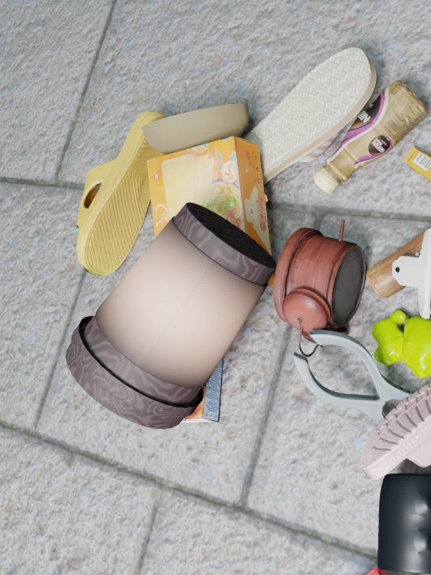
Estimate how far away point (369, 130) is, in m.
0.91
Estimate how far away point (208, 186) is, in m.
0.94
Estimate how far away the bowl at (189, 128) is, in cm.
102.9
